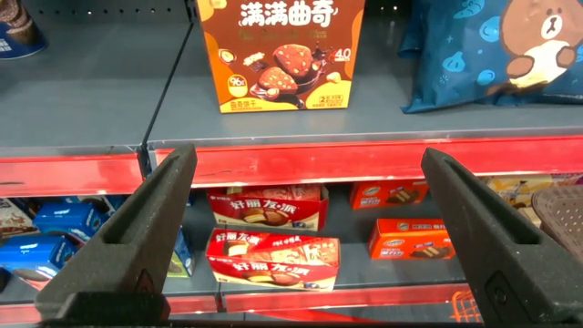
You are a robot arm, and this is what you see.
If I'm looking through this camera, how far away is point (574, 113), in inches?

12.0 in

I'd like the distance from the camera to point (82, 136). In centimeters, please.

30.1 cm

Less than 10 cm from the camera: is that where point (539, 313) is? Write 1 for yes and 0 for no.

1

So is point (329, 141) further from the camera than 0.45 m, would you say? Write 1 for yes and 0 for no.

0

